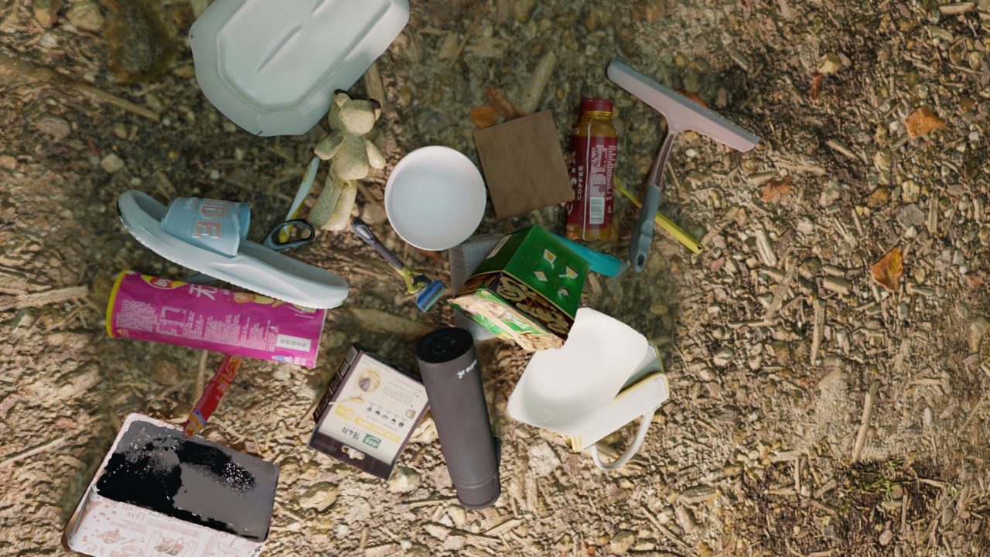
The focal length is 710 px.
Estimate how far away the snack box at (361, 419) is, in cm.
85.6
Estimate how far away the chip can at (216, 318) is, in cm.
76.0
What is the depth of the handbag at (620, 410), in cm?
97.2
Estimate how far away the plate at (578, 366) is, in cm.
86.4
